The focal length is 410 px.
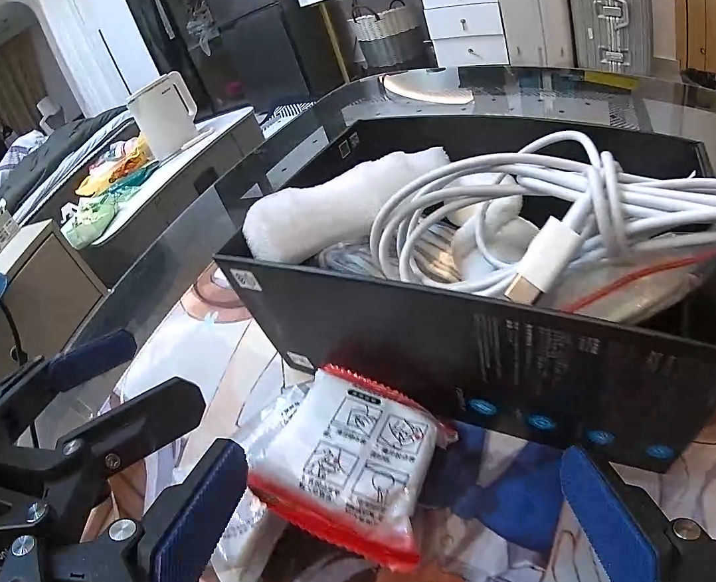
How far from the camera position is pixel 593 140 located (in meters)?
0.15

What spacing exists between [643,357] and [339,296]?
0.288 feet

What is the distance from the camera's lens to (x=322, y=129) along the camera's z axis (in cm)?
49.3

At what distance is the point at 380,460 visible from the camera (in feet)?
0.39

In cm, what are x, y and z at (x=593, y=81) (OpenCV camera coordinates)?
(27.9, -27.2, 39.7)

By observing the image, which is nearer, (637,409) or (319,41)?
(637,409)

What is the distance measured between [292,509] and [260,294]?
0.261 feet

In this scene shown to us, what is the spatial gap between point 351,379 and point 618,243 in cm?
10.3

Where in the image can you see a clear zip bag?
(638, 289)

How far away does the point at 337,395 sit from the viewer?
0.14m

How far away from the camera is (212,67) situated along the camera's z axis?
2340 millimetres

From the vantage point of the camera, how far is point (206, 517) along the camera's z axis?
0.08 m

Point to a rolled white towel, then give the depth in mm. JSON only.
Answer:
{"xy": [338, 200], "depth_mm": 141}

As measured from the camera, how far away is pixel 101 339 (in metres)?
0.19

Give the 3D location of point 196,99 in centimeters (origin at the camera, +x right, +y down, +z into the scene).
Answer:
(-123.1, -143.8, 264.1)

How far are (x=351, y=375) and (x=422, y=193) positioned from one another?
0.07m

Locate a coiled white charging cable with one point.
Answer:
(572, 206)

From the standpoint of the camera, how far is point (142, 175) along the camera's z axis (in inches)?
38.19

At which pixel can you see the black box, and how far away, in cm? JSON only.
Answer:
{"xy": [518, 353], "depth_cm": 10.2}

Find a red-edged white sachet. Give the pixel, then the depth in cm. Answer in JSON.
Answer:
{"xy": [353, 465], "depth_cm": 11.8}

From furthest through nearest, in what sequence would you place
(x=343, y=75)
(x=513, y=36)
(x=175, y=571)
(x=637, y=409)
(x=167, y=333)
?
(x=343, y=75), (x=513, y=36), (x=167, y=333), (x=637, y=409), (x=175, y=571)

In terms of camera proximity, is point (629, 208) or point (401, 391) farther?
point (401, 391)
